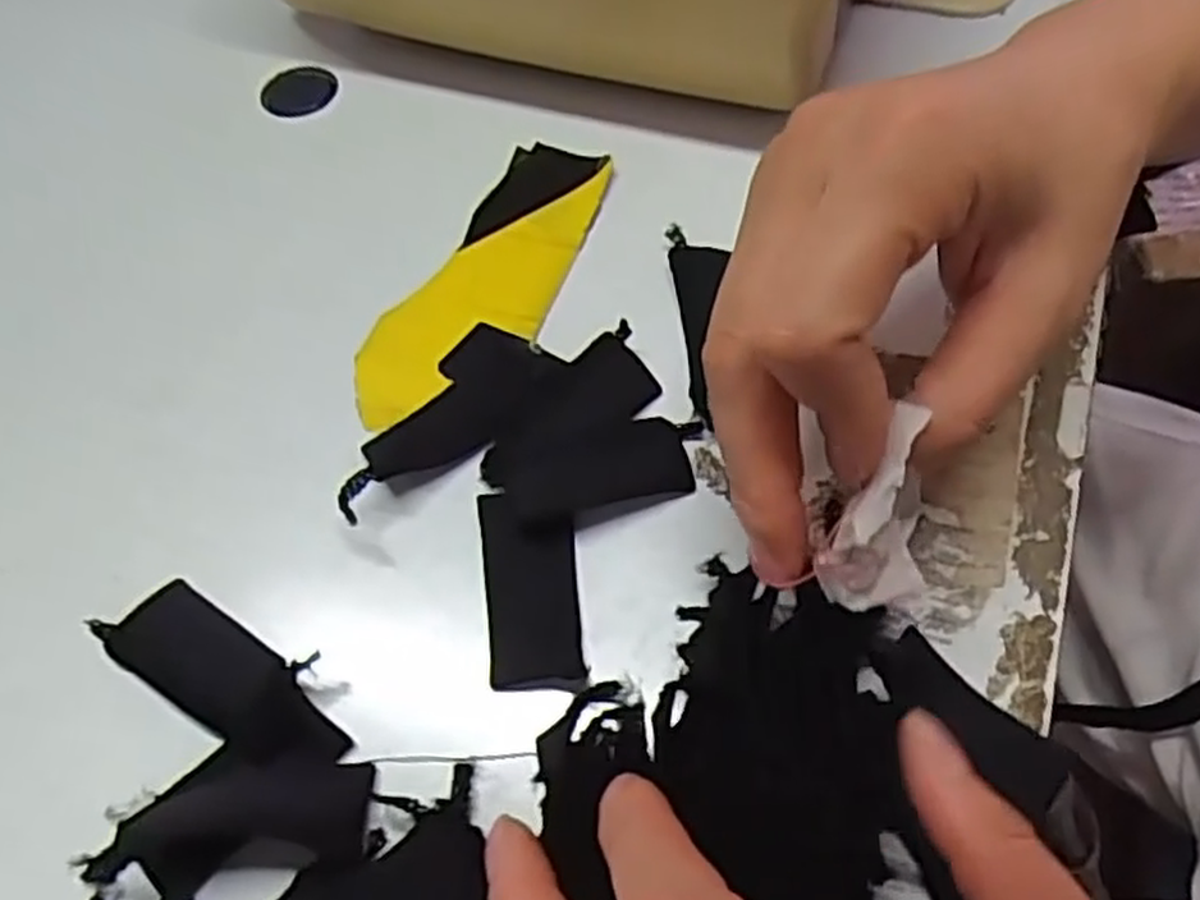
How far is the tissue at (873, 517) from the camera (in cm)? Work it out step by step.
Edges: (897, 401), (889, 607)
Physical span: about 4.1 cm
Apparent span = sqrt((897 - 889)^2 + (607 - 401)^2) = 206 px
Focal length: about 950 px
Distance = focal length * physical span / apparent span = 950 * 4.1 / 206 = 18.9 cm
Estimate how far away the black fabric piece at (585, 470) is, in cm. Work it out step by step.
Edges: (501, 488), (685, 451)
Physical span: about 4.7 cm
Apparent span = sqrt((685 - 501)^2 + (488 - 451)^2) = 188 px
Distance = focal length * physical span / apparent span = 950 * 4.7 / 188 = 23.8 cm
